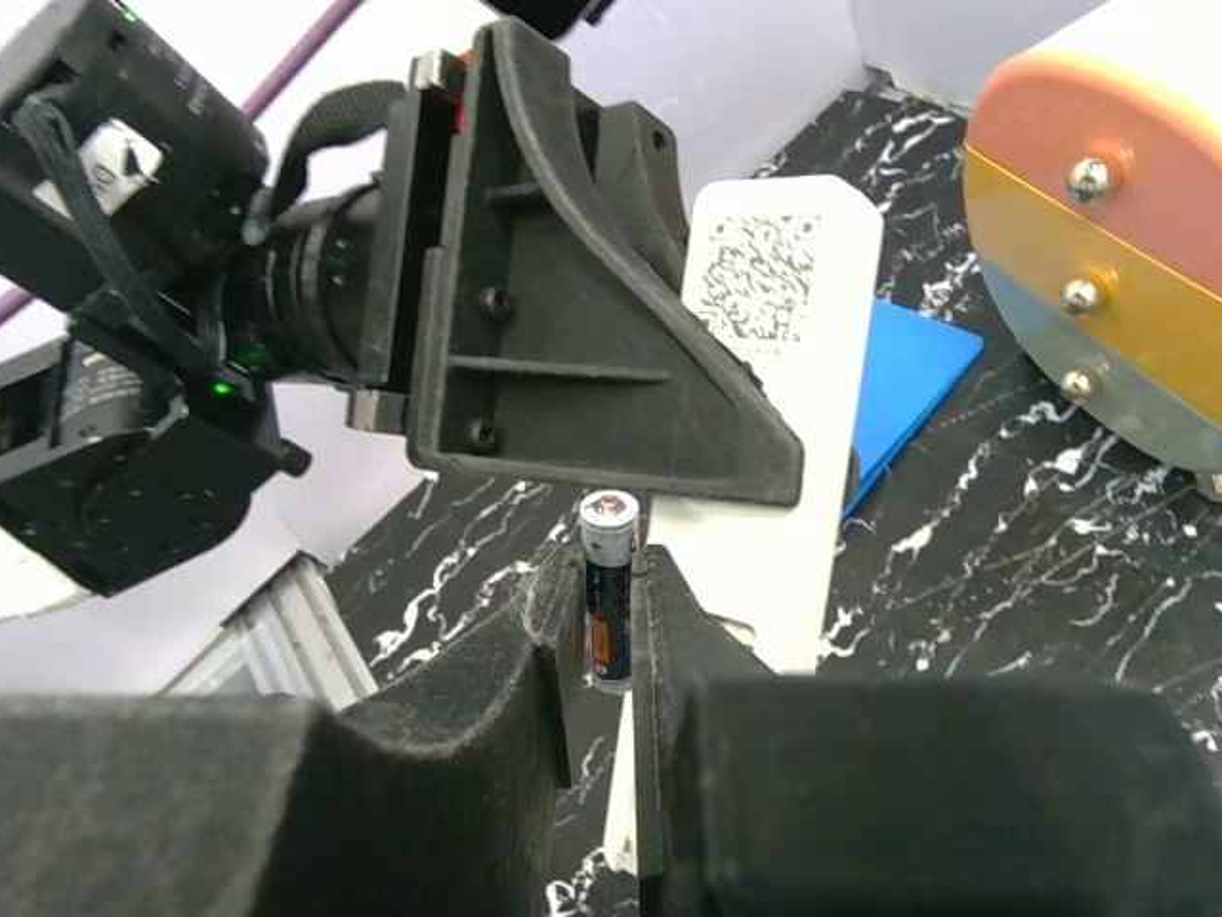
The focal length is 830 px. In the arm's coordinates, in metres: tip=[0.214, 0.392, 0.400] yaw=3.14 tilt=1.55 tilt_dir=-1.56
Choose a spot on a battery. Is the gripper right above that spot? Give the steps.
Battery: at (610, 511)
Going straight down, the gripper lands at: (605, 564)
Error right in the picture ≈ 0.007 m
Error up in the picture ≈ 0.003 m
Picture right, in the arm's axes = (cos(yaw), sin(yaw)) = (cos(3.14), sin(3.14)) = (-1.000, 0.002)
Picture up, in the arm's axes = (-sin(yaw), cos(yaw)) = (-0.002, -1.000)
Move = error right × picture right + error up × picture up = 0.007 × (-1.000, 0.002) + 0.003 × (-0.002, -1.000) = (-0.007, -0.003) m
Goal = tip + move = (0.214, 0.392) + (-0.007, -0.003) = (0.207, 0.389) m
Length of the move = √((-0.007)² + (-0.003)²) = 0.008 m
Lined up (within 0.02 m)? 0.008 < 0.02, so yes
